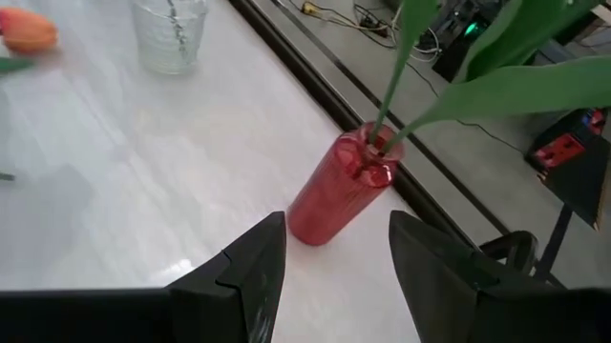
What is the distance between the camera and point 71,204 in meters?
0.242

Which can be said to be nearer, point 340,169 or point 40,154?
point 340,169

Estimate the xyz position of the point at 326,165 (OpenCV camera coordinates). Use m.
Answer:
(0.012, -0.005, 0.225)

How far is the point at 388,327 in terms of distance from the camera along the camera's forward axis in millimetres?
281

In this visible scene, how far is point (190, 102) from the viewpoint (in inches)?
13.41

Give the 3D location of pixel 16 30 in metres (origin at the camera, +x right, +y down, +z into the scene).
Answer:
(-0.266, -0.129, 0.277)

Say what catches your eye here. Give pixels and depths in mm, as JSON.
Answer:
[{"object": "red vase", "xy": [336, 191], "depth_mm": 222}]

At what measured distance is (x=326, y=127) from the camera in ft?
1.307

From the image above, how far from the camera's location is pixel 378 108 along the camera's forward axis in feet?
6.369

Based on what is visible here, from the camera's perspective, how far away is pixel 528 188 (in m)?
2.034

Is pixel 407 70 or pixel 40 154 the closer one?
pixel 40 154

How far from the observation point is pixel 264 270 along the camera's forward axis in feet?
0.237

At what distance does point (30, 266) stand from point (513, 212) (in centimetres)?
215.5

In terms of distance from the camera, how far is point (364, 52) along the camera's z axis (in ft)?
7.400

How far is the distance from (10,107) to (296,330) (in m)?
0.313

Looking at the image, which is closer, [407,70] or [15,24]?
[15,24]

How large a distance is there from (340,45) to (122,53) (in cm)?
205.6

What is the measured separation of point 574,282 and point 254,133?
7.007ft
